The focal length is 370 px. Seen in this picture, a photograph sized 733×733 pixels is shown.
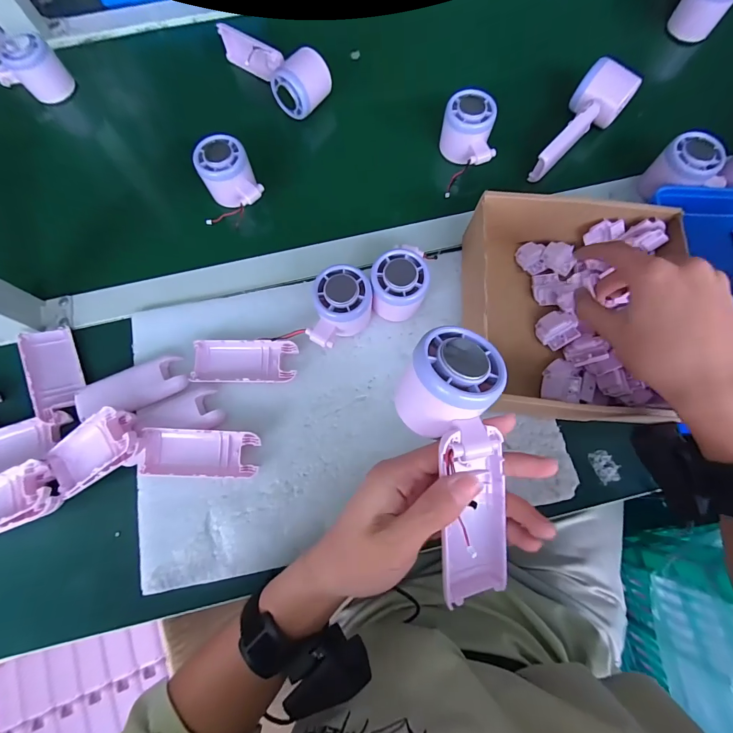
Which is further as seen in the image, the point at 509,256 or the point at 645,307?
the point at 509,256

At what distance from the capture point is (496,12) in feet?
2.267

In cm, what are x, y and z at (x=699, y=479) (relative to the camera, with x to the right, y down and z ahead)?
(23.1, 7.8, 25.7)

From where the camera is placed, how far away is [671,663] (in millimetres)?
470

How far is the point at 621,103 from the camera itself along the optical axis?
0.438 m

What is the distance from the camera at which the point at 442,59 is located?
2.503ft

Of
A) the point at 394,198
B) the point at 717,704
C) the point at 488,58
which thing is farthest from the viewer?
the point at 394,198

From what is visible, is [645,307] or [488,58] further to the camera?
[488,58]

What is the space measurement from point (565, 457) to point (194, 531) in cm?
35.6

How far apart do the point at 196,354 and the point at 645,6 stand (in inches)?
37.85

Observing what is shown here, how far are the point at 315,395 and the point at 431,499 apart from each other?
0.632 feet

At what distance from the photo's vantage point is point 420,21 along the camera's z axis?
0.729m

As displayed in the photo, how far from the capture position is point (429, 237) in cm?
42.4

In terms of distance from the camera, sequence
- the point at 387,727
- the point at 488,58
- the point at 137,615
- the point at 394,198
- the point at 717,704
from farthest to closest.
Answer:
the point at 394,198 > the point at 488,58 > the point at 717,704 > the point at 137,615 > the point at 387,727

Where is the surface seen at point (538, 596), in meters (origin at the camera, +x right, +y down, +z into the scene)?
(0.206, 0.275, 0.443)

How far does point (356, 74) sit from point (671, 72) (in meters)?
0.565

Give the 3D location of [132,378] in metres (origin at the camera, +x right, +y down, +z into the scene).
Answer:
(-0.229, 0.012, 0.363)

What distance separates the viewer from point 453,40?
0.739 m

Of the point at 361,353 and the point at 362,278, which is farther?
the point at 361,353

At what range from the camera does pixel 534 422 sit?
0.364 meters

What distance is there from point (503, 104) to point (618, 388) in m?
0.725

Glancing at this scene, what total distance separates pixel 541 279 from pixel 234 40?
500 mm

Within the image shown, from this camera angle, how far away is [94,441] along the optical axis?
33.9 cm
